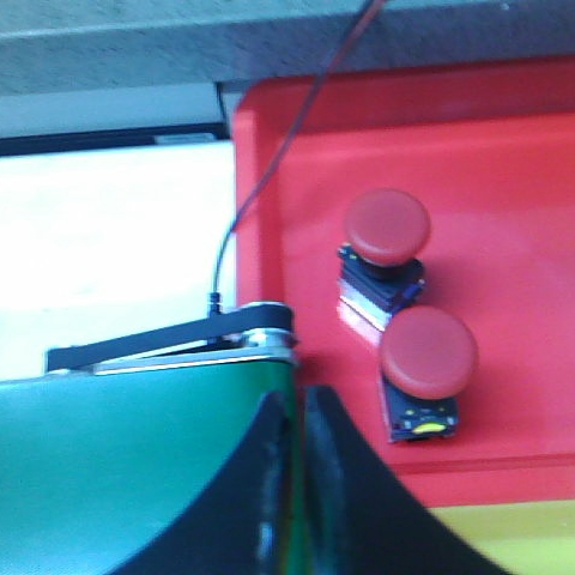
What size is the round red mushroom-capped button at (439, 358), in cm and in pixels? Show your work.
Physical span: about 3.6 cm
Edge pixels: (385, 331), (471, 374)
Span in pixels = sqrt((471 - 385)^2 + (374 - 331)^2) = 96 px
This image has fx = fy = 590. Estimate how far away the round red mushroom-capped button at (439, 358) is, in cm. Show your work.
Depth = focal length * physical span / span in pixels = 590 * 3.6 / 96 = 22.1 cm
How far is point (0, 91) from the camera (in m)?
0.337
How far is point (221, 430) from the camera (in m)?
0.224
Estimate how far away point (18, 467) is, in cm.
22.2
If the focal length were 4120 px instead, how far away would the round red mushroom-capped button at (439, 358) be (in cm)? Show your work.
Depth = focal length * physical span / span in pixels = 4120 * 3.6 / 96 = 154.5 cm
